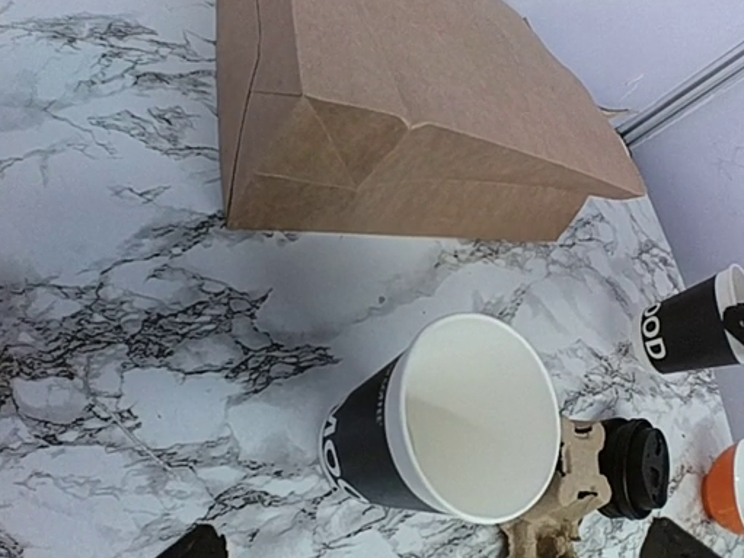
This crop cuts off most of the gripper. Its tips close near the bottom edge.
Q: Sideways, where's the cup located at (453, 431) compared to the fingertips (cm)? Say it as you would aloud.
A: Right: one centimetre
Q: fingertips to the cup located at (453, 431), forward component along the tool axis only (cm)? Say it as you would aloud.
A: Thirteen centimetres
